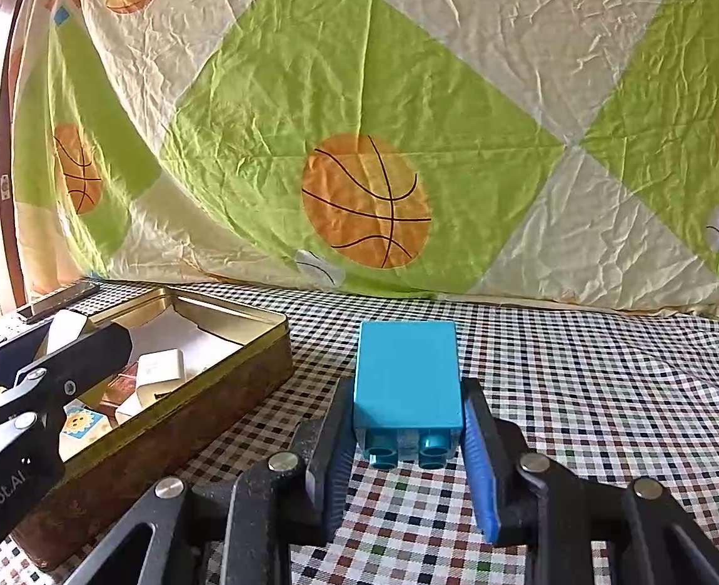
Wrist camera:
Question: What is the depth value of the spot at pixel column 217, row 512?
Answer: 2.7 inches.

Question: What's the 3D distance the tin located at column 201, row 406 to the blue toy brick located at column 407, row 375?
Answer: 7.2 inches.

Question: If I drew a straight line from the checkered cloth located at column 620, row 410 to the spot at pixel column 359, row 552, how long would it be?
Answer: 9.3 inches.

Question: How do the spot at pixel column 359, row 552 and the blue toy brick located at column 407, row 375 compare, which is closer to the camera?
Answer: The blue toy brick located at column 407, row 375.

